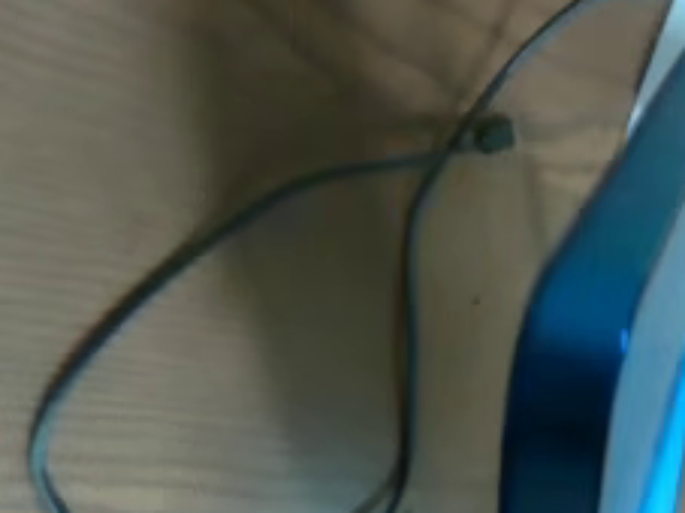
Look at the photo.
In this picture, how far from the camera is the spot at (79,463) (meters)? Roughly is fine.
0.35 m
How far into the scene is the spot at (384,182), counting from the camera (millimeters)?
406 mm
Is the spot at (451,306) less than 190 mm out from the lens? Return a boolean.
False
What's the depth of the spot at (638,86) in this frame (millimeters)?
508 mm
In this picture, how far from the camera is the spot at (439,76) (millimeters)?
408 mm
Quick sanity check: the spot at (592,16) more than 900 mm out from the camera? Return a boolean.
False
